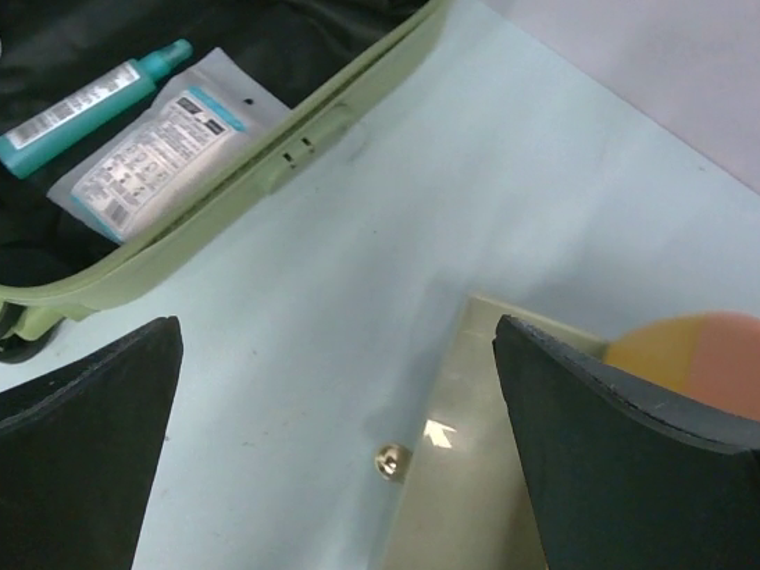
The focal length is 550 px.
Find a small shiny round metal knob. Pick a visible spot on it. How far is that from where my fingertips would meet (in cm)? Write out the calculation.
Where the fingertips would meet: at (336, 329), depth ≈ 14.9 cm
Small shiny round metal knob: at (392, 459), depth ≈ 32.4 cm
Ahead = object depth − fingertip depth = 32.4 − 14.9 = 17.5 cm
Right of the fingertips ≈ 3.2 cm
Down from the fingertips ≈ 9.7 cm
Straight-line distance = √(ahead² + right² + down²) = √(17.5² + 3.2² + 9.7²) = 20.3 cm
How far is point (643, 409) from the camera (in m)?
0.084
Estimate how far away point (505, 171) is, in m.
0.440
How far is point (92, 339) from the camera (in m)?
0.406
